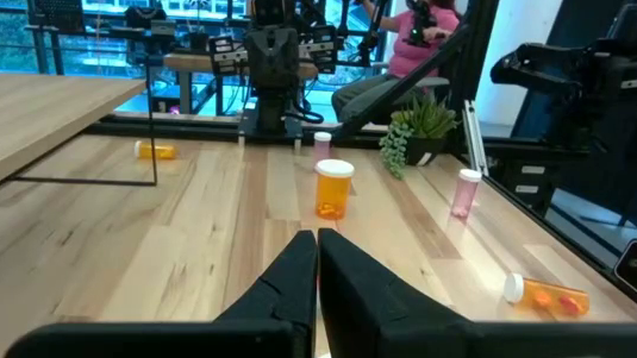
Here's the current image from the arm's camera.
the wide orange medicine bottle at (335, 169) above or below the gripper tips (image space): above
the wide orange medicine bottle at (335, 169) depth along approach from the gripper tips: 350 millimetres
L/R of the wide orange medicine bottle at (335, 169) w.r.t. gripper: right
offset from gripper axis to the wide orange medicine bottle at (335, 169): right: 57 millimetres, down: 93 millimetres
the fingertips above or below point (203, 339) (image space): above
